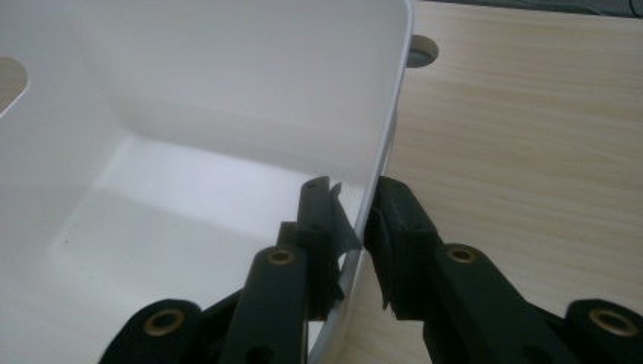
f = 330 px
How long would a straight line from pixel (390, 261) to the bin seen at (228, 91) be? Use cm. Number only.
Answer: 21.4
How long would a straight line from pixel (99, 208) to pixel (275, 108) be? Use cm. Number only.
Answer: 16.4
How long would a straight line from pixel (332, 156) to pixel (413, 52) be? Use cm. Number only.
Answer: 16.7
